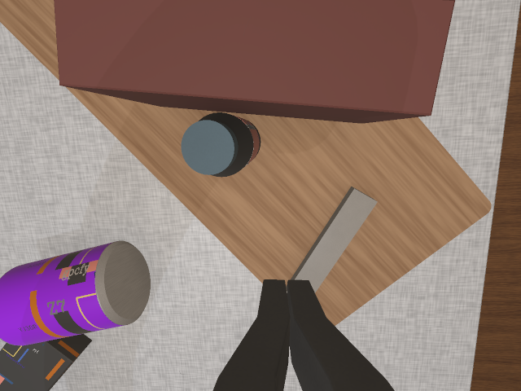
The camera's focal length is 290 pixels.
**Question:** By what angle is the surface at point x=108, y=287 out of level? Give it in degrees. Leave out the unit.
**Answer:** 88

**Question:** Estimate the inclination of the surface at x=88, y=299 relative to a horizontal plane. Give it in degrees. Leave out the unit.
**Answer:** 10

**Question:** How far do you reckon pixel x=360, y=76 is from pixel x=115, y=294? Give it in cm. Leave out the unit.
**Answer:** 24

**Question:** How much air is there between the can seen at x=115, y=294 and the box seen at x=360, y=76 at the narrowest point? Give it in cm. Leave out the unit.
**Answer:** 12

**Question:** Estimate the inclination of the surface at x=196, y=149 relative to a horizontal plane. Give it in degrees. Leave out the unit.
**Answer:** 0

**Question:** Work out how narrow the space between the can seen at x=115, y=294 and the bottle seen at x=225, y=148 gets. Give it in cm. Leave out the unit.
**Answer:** 12

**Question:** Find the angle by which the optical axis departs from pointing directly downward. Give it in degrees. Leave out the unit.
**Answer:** 13

